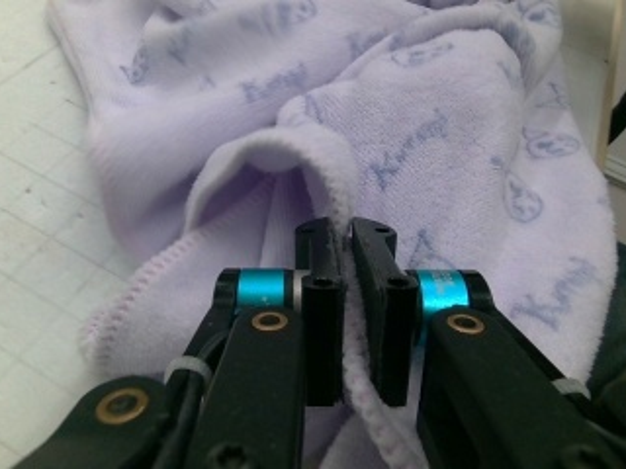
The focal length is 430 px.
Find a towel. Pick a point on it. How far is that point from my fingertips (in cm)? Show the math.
Where the fingertips would meet: pixel (335, 262), depth ≈ 11.4 cm
Towel: pixel (433, 127), depth ≈ 13.9 cm
Ahead = object depth - fingertip depth = 13.9 - 11.4 = 2.5 cm
Right of the fingertips ≈ 3.4 cm
Down from the fingertips ≈ -4.3 cm
Straight-line distance = sqrt(ahead^2 + right^2 + down^2) = sqrt(2.5^2 + 3.4^2 + (-4.3)^2) = 6.0 cm
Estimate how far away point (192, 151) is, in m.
0.155
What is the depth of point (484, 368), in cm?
6.1
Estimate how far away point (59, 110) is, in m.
0.192
